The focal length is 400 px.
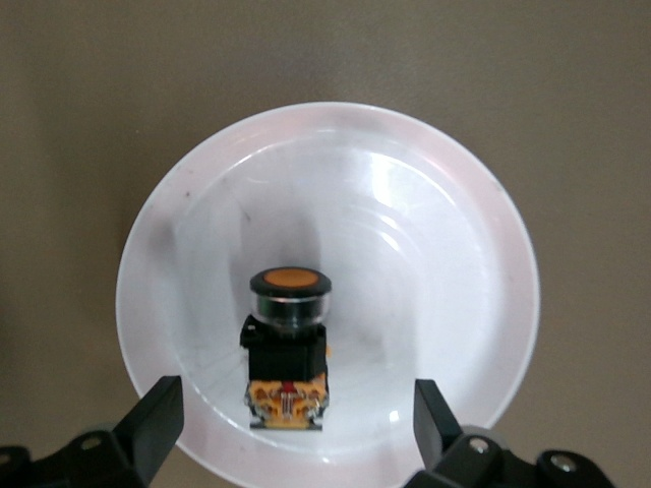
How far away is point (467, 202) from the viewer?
0.552ft

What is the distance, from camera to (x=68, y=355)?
0.188m

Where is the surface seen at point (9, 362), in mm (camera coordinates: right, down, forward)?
(-153, 56, 187)

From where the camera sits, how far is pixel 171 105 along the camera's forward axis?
16.6 centimetres

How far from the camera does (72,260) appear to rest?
17.8 cm

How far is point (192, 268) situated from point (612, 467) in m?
0.245

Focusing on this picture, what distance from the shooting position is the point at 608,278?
19.0 centimetres

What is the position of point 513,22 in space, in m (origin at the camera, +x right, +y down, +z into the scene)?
(0.078, -0.094, 0.164)

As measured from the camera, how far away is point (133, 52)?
0.161m

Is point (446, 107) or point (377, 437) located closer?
point (446, 107)

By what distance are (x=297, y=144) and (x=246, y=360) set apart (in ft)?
0.332

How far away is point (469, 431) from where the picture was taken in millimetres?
133

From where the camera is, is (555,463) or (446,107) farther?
(446,107)

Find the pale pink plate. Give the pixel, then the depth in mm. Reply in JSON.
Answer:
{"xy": [458, 202], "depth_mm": 169}

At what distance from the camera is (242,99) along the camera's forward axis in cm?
16.6

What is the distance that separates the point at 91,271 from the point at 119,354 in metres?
0.042

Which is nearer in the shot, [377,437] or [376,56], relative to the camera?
[376,56]

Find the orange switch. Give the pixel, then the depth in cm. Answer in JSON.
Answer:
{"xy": [289, 342], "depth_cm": 16.0}

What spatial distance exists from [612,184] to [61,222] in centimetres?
25.2
